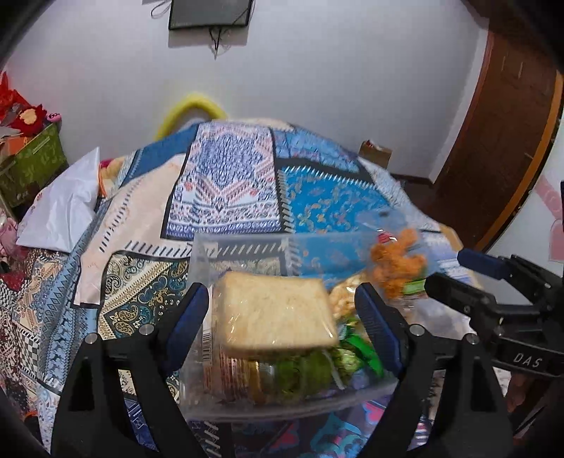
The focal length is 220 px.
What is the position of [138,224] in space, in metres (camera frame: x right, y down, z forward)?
(-0.205, -0.004, 0.259)

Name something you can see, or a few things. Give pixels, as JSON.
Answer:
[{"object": "clear plastic box", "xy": [246, 402]}, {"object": "white bag", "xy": [67, 208]}, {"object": "wrapped sandwich", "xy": [275, 317]}]

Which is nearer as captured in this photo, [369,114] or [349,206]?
[349,206]

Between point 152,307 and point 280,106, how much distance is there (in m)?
1.205

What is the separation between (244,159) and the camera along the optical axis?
0.373 m

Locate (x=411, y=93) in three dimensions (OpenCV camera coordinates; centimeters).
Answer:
(91.8, -96.1, 112.5)

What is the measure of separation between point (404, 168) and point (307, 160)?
5.449ft

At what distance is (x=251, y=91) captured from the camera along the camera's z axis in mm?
1008

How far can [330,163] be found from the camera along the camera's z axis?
1.394 feet

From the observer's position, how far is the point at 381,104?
118.4cm

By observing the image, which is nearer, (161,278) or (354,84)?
(161,278)

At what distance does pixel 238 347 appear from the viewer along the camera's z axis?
100 mm

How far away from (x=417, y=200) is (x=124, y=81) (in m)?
2.286

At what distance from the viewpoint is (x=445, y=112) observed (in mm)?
1255

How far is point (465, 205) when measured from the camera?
1368mm

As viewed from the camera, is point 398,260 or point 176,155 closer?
point 398,260

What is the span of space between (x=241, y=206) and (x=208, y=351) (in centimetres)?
21.6

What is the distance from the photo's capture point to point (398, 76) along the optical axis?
103.0 centimetres
